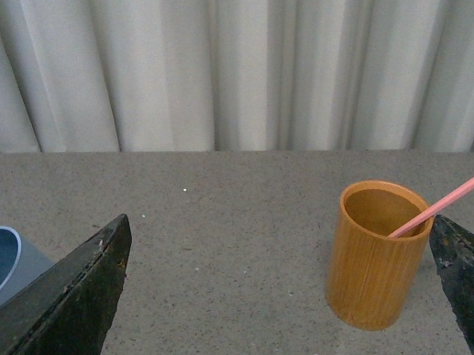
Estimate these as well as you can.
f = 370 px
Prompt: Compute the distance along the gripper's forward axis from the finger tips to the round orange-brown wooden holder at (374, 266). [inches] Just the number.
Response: 5.9

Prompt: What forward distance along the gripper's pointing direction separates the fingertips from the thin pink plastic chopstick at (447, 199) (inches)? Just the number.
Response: 6.7

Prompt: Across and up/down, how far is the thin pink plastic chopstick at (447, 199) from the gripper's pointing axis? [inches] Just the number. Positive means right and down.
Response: 6.6, 5.1

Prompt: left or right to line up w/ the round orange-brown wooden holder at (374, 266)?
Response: right

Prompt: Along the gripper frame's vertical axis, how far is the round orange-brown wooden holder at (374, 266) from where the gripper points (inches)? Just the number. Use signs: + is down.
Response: 7.4

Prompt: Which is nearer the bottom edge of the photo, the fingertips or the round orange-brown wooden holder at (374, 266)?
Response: the round orange-brown wooden holder at (374, 266)

